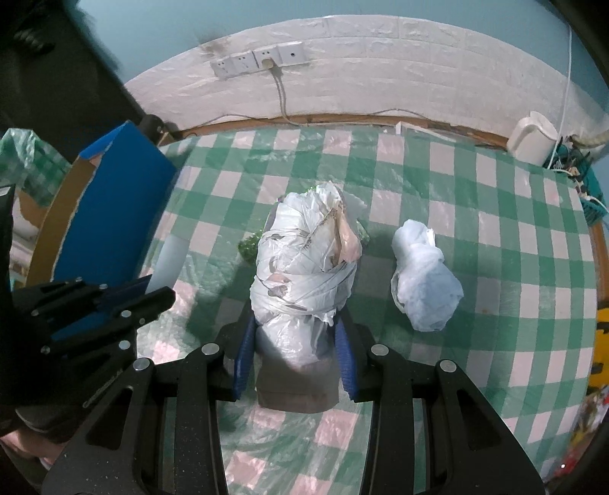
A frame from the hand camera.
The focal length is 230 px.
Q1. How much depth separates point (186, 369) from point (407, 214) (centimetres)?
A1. 14.4

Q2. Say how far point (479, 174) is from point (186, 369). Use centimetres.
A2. 29.7

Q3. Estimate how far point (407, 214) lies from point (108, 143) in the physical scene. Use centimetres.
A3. 40.7

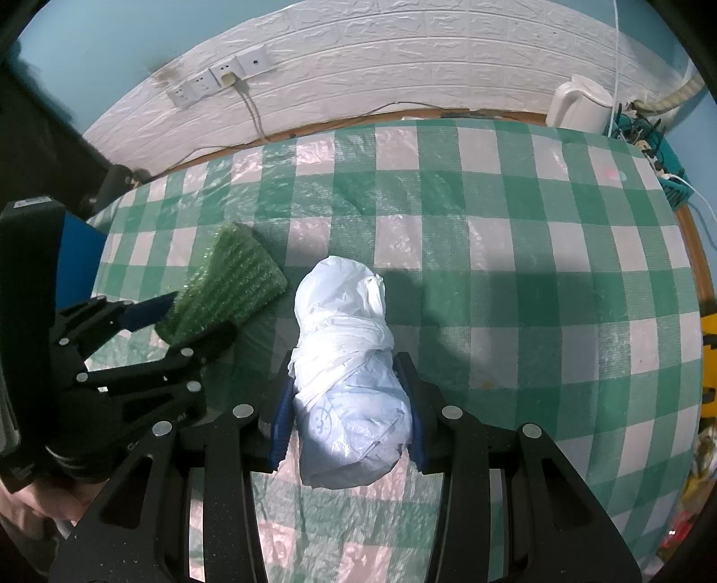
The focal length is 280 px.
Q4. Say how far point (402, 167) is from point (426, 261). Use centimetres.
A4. 6.8

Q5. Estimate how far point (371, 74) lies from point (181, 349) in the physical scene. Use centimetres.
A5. 71.5

